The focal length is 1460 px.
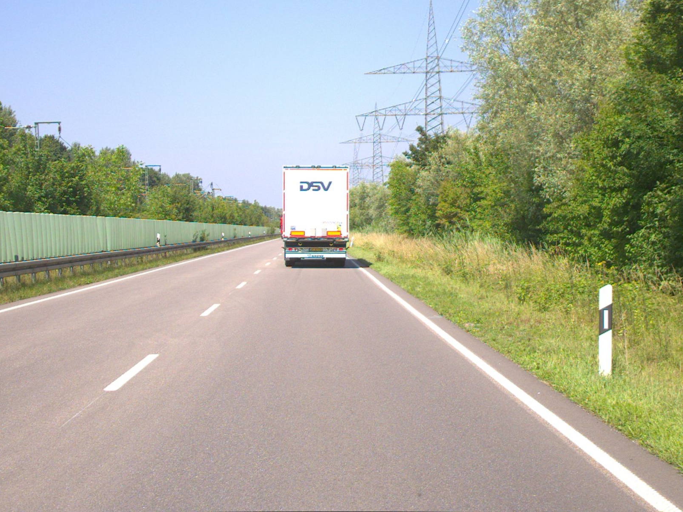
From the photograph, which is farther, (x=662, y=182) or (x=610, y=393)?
(x=662, y=182)

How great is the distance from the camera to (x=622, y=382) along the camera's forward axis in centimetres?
1384

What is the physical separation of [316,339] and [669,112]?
12.9 meters

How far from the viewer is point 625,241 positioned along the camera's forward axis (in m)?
36.2

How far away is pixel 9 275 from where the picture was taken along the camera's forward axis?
104ft

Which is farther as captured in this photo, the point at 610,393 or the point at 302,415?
the point at 610,393

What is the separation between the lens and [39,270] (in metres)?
35.1

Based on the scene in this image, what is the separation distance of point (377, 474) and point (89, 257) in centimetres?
3429

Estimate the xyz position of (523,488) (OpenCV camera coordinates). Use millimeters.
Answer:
(1084, 1376, 8730)

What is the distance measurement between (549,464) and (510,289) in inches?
934

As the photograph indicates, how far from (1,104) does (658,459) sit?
4049 centimetres

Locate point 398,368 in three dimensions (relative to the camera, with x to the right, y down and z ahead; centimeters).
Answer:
(63, 124, 1619)

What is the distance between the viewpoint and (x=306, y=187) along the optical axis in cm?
5554

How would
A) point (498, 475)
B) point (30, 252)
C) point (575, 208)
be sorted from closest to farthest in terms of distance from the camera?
point (498, 475)
point (30, 252)
point (575, 208)

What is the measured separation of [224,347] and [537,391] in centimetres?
599

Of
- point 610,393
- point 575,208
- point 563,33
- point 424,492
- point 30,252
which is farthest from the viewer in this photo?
point 563,33

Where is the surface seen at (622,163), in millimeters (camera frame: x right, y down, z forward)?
(6449, -2115, 33614)

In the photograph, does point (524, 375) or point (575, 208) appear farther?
point (575, 208)

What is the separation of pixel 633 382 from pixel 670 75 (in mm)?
13301

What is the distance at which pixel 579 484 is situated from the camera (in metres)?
8.85

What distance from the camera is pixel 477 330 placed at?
22197 mm

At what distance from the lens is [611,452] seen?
33.6 ft

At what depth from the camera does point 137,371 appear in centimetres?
1542
